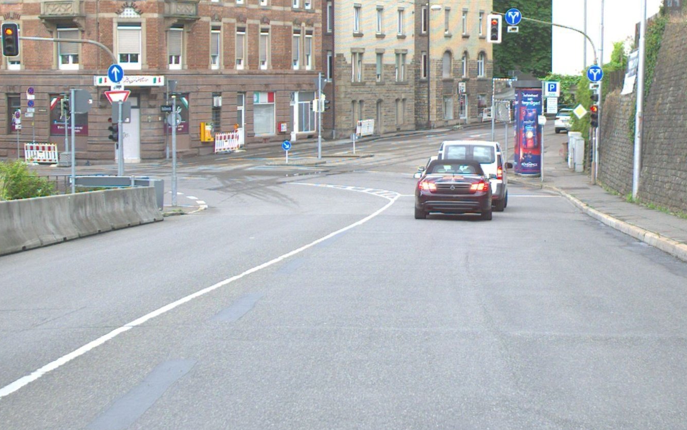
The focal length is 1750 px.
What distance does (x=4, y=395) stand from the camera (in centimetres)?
1100

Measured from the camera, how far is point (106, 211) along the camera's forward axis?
34.3 m

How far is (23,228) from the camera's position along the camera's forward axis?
27992 millimetres

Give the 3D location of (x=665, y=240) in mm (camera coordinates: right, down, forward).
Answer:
(5619, 441, 30569)

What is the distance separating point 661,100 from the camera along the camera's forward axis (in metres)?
52.6

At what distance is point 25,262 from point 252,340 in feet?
35.3

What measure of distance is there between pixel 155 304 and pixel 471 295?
337 centimetres

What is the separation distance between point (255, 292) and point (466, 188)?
21.8 meters

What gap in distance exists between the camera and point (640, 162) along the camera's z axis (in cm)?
5581

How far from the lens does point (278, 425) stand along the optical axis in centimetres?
987

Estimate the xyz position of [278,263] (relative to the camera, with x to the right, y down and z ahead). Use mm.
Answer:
(-846, 628, 22743)

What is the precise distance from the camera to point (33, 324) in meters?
15.5

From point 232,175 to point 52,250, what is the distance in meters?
42.4

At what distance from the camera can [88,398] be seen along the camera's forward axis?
35.5 feet

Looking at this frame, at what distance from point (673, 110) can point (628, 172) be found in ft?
34.7

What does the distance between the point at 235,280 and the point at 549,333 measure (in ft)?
18.8

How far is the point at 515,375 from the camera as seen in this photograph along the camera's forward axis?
12000mm

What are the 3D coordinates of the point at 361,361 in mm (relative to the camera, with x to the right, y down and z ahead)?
(128, 1040, 12561)
